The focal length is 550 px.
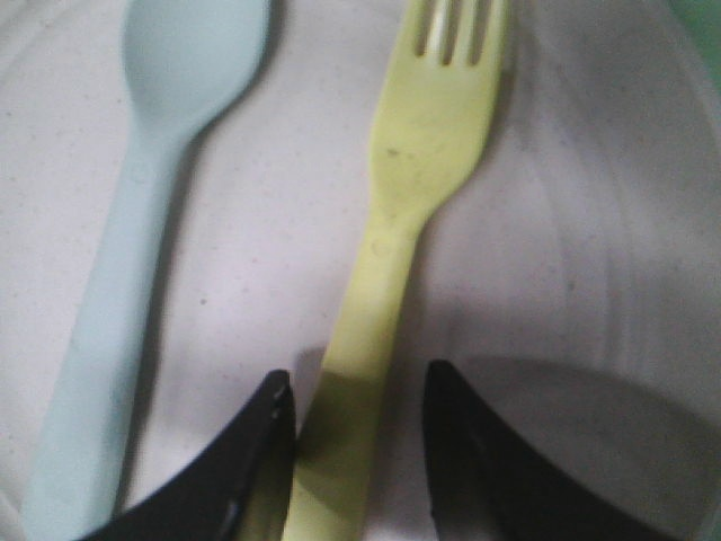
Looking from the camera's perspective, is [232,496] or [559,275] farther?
[559,275]

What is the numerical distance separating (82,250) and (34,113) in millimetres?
35

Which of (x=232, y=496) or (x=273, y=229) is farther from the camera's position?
(x=273, y=229)

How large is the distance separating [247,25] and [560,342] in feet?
0.32

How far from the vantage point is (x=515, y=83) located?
0.12 metres

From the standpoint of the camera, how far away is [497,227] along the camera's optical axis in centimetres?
12.1

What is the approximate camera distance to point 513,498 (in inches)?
2.69

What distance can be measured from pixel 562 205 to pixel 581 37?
3.6 centimetres

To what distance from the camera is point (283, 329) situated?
129mm

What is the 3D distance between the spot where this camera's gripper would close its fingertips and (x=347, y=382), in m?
0.007

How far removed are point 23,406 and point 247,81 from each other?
9.6 cm

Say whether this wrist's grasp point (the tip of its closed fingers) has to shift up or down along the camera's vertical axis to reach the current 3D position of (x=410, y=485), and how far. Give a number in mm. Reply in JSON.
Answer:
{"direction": "down", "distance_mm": 20}

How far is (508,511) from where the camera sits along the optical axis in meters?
0.07

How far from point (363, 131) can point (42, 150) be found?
78 mm

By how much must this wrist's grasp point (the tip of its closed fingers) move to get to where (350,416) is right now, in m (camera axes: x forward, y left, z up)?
(0.001, 0.004, -0.002)

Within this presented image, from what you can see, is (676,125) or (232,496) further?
(676,125)

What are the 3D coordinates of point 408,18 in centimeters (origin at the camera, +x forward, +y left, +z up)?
(11.7, -1.1, 5.0)

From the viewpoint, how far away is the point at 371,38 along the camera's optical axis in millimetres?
123

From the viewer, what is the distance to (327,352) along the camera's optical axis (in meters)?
0.12

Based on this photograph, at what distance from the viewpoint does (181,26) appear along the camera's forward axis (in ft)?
0.40

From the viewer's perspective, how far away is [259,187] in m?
0.13

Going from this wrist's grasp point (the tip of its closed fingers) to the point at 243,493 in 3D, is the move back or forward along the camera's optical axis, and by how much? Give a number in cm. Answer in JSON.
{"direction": "back", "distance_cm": 4.5}

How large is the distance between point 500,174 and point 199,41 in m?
0.07

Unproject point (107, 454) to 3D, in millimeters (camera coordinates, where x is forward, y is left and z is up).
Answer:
(128, 57, -45)

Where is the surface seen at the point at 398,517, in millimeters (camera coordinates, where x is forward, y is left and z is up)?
(127, -9, -59)
